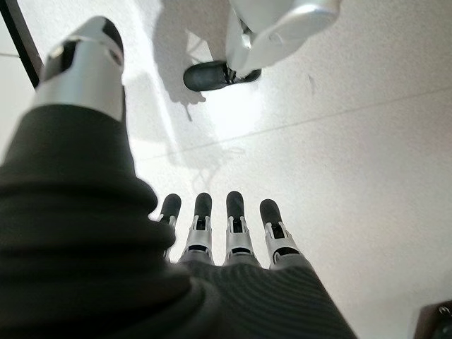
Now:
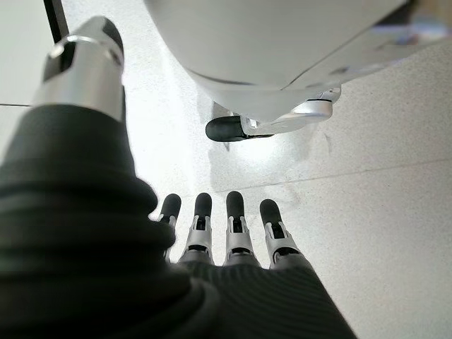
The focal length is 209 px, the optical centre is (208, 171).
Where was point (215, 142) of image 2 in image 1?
[195, 91]
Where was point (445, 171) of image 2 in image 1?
[418, 106]
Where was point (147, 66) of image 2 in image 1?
[105, 0]
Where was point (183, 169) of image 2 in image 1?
[162, 125]
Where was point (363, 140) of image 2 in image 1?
[345, 80]
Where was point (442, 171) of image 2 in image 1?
[416, 106]
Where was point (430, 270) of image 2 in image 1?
[400, 202]
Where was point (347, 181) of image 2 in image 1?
[329, 123]
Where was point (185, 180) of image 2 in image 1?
[166, 137]
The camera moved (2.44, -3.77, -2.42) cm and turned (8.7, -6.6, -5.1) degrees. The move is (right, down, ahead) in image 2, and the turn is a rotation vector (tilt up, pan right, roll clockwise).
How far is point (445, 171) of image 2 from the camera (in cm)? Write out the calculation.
Same point in image 1: (418, 106)
Lens distortion: too large to triangulate
Depth ≈ 50.5 cm
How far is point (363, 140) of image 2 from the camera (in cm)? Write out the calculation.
Same point in image 1: (345, 80)
Lens distortion: small
Corrected for the turn = (345, 80) rotated by (-8.7, 6.6, 5.1) degrees = (381, 123)
Parallax in x = 381 - 363 = 18 px
Pixels from centre = 381 - 208 = 173 px
Depth = (focal length · move right - pixels from centre · move ahead) / parallax = (209 · 2.44 - 173 · (-2.42)) / 18 = (509.96 - (-418.66)) / 18 = 928.62 / 18 = 51.6 cm
